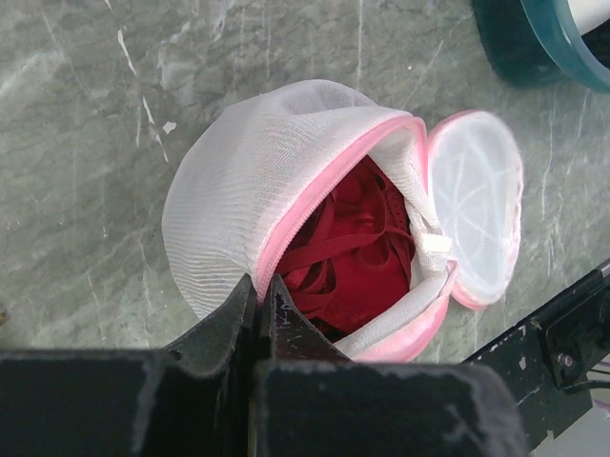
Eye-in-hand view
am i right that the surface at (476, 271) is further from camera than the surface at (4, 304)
yes
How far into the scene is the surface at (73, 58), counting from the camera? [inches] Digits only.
8.9
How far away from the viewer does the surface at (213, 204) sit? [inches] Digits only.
6.4
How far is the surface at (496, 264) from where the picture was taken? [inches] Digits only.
13.6
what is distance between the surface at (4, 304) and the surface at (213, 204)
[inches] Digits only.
5.6
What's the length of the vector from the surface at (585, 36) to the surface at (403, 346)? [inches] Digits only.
13.8
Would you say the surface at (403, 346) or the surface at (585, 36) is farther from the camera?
surface at (585, 36)
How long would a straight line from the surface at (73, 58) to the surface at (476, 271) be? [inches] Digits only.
12.4
